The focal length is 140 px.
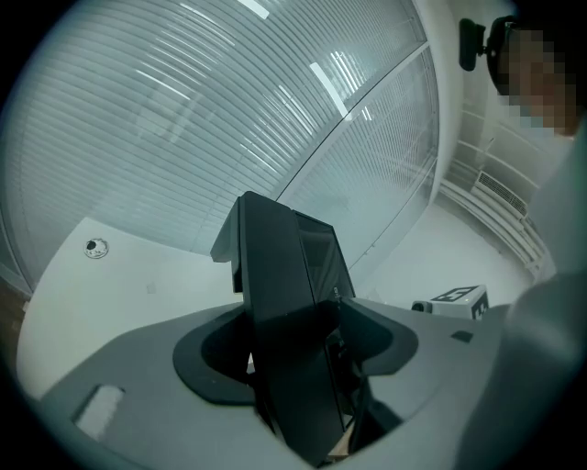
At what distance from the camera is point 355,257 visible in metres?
1.190

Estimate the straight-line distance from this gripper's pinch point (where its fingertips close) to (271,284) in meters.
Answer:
0.034

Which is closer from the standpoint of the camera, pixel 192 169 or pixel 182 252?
pixel 192 169

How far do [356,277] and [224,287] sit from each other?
1643 mm

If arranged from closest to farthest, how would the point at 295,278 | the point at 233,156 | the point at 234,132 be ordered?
1. the point at 295,278
2. the point at 234,132
3. the point at 233,156

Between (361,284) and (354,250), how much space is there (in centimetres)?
127.4

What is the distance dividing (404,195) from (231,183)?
1.317m

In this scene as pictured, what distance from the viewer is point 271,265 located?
0.321 feet

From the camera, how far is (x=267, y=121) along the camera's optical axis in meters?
0.310

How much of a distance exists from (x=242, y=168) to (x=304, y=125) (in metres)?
0.232

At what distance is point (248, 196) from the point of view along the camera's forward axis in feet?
0.348

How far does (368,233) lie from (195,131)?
116.4cm

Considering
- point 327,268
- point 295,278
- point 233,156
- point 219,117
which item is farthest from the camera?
point 233,156

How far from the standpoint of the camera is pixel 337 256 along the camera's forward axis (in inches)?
5.77

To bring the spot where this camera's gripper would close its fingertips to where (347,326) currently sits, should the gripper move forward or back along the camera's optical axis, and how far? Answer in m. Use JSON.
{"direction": "back", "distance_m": 0.023}

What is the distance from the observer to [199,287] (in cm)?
32.6

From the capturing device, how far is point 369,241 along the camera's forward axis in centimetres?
113.9

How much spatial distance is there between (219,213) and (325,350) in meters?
0.444

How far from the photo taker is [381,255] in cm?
166.2

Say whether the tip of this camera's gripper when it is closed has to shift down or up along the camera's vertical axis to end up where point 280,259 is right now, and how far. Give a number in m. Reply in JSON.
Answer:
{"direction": "up", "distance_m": 0.035}

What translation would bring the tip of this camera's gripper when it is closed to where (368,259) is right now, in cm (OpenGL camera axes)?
(80.6, -22.2, -130.0)

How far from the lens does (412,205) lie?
1239 millimetres

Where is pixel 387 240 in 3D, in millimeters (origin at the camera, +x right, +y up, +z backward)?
(1066, -65, -1414)

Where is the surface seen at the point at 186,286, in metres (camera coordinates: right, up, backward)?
(-0.283, -0.138, -0.297)

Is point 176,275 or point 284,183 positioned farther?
point 284,183

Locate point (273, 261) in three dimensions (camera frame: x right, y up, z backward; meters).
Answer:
(-0.015, -0.020, -0.100)

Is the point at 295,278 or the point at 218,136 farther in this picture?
the point at 218,136
